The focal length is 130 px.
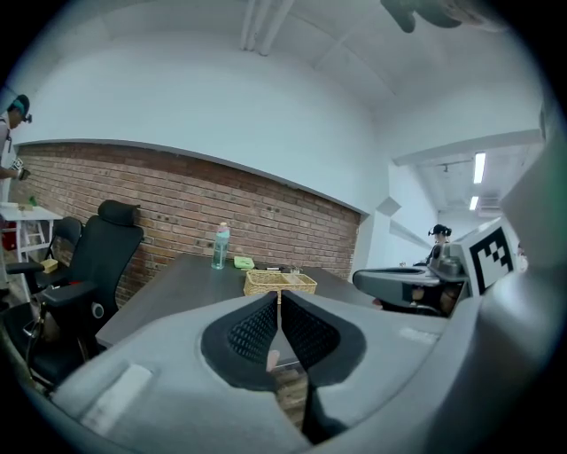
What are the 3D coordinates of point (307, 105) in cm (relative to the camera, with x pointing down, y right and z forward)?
(-115.0, 25.3, 102.7)

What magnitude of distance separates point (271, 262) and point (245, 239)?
0.957 feet

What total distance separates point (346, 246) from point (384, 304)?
1.442m

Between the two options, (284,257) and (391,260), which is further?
(391,260)

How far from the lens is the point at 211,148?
75.1cm

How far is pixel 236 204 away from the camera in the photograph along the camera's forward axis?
3.169 ft

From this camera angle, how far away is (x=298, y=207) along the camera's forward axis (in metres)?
1.168

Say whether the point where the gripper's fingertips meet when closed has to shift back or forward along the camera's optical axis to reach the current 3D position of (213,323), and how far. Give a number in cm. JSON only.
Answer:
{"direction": "back", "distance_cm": 5.3}

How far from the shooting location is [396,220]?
167.4cm

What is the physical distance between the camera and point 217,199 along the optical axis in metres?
0.912

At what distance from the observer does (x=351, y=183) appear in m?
1.243

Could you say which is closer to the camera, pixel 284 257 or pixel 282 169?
pixel 282 169

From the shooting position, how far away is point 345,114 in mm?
1236

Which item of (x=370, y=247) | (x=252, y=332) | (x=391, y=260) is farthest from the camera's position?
(x=391, y=260)

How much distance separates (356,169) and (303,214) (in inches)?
31.46

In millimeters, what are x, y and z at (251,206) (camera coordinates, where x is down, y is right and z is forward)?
(-145, -235, 1010)

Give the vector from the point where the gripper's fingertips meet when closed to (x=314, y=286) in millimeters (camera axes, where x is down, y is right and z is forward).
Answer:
(232, 145, 462)

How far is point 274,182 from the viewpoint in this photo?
107.2 centimetres

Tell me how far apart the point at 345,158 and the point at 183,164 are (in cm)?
145.4

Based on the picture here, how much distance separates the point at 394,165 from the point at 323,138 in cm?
104.5

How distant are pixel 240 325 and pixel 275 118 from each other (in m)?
1.250

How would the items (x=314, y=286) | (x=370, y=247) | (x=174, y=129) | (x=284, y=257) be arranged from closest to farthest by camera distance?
1. (x=314, y=286)
2. (x=174, y=129)
3. (x=284, y=257)
4. (x=370, y=247)

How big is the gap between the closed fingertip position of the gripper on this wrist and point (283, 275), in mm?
546

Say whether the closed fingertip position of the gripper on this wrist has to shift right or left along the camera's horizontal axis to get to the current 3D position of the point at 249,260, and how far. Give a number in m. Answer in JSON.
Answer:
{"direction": "left", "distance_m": 0.243}

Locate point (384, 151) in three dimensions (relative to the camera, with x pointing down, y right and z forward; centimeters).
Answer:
(-95.3, 132.1, 134.6)

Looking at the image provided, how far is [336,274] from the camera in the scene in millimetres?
1389
